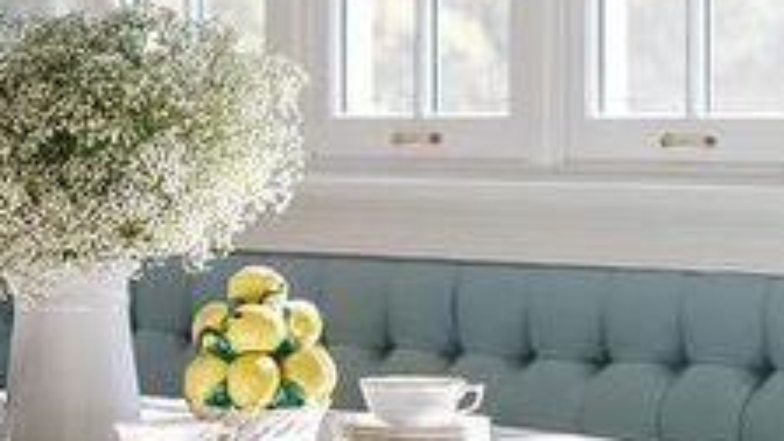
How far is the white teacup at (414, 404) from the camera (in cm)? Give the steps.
Opposite edges: (362, 401), (482, 401)
True size ≈ 11.7 cm
Size in pixels = 482 - 362 = 120 px
Focal length ≈ 3240 px
Depth = focal length * true size / size in pixels = 3240 * 11.7 / 120 = 315.9 cm
